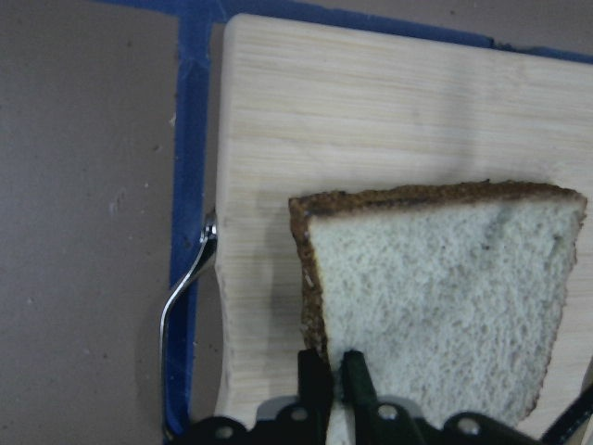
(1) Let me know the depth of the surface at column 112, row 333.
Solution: From the viewpoint of this photo, the surface at column 112, row 333 is 15.5 cm away.
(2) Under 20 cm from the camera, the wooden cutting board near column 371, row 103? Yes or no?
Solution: Yes.
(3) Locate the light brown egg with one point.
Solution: I don't see a light brown egg.
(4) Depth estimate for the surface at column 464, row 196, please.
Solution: The distance between the lens and the surface at column 464, row 196 is 15.3 cm.
